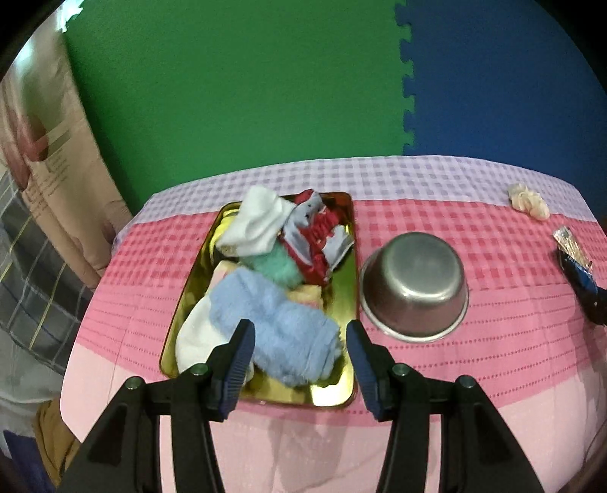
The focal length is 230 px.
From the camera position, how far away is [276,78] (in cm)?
33.0

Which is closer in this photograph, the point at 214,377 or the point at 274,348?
the point at 214,377

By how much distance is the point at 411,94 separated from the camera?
0.315 metres

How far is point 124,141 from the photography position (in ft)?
1.412

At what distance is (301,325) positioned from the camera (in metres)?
0.168

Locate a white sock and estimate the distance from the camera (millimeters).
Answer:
[258,223], 204 millimeters

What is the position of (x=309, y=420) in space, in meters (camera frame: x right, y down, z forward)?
(0.008, 0.141, 0.171)

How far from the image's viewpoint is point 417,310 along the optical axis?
18.6cm

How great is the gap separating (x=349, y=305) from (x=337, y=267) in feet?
0.168

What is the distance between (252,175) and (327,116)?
0.191m

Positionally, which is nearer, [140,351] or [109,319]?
[140,351]

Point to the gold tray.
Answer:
(342, 383)

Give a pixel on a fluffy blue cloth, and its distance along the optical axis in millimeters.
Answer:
(280, 322), 169 millimeters

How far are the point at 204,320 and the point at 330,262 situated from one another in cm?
14.5

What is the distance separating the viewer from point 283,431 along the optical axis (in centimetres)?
16.7

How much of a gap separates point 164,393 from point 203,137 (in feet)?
1.685

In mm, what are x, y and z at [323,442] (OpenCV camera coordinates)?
(20, 157, 155)

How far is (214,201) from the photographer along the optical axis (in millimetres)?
414

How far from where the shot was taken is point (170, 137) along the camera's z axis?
432 millimetres

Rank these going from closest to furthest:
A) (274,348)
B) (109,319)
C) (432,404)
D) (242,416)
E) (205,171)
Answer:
1. (432,404)
2. (274,348)
3. (242,416)
4. (109,319)
5. (205,171)
